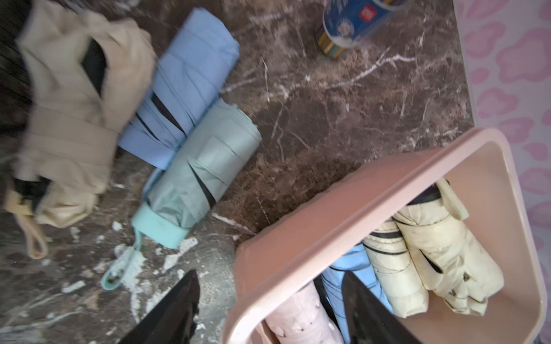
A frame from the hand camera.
Q: If I exchange the positions of the cream umbrella at column 74, row 104 and the blue umbrella at column 188, row 77, which way does the cream umbrella at column 74, row 104 travel in this photo, left or right?
A: Right.
Q: To keep clear of the blue umbrella at column 188, row 77, which way should the gripper head, right or left, from the camera's view?
A: Right.
Q: With the camera turned upside down around its lens axis, which side of the cream umbrella at column 74, row 104 would the mint umbrella at column 203, row 169 be on, right or left?
A: Left.
